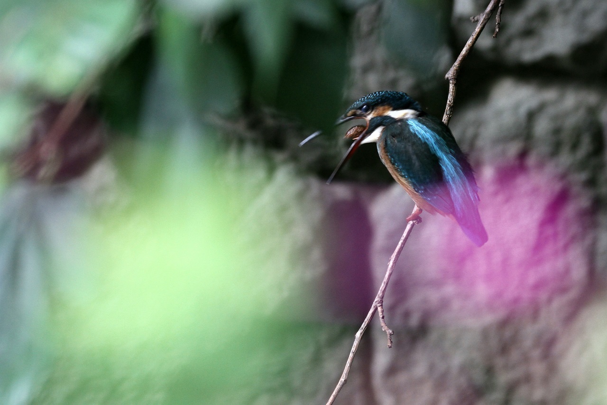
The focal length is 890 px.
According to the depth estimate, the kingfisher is 54.8 cm from the camera.
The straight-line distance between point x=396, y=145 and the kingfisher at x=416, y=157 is 1.6 cm.
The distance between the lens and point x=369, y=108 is 53.8 cm.
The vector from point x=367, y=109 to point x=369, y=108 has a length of 0.2 cm.
